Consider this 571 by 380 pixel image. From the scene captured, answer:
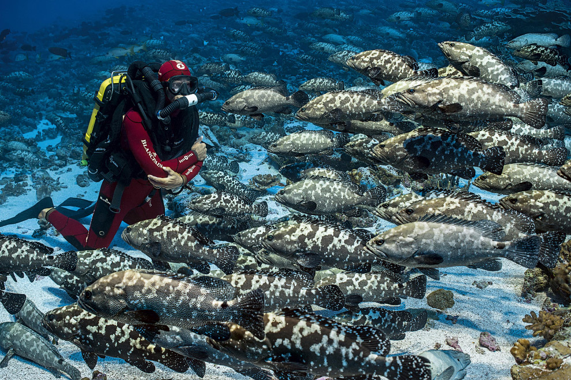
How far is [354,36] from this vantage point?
24.3m

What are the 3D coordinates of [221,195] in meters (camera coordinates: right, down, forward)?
(-0.92, 0.08, 5.23)

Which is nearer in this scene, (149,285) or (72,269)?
(149,285)

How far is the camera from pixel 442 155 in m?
3.64

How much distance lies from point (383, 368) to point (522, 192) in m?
2.37

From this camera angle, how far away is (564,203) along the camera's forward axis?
3.48 m

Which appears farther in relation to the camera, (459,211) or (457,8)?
(457,8)

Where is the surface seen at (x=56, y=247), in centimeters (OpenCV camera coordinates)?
(-412, 103, 654)

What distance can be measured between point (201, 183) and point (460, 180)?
6148mm

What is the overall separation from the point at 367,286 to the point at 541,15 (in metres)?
18.6

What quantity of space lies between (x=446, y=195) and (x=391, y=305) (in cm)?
189

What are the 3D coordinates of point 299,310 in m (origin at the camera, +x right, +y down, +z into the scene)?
(0.10, 0.88, 2.64)

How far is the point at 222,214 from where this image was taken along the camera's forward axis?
17.2 feet

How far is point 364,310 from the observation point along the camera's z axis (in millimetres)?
3793

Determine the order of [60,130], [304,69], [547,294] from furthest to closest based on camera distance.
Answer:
1. [304,69]
2. [60,130]
3. [547,294]

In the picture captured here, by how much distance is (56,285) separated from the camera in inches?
206

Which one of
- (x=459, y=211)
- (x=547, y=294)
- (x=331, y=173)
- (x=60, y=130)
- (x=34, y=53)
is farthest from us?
(x=34, y=53)

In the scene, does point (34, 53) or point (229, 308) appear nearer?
point (229, 308)

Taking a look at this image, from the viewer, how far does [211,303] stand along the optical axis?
236cm

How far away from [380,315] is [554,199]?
2039 mm

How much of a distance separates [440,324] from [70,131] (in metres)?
14.6

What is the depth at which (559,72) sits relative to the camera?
24.7 ft

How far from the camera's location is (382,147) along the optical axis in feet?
12.6
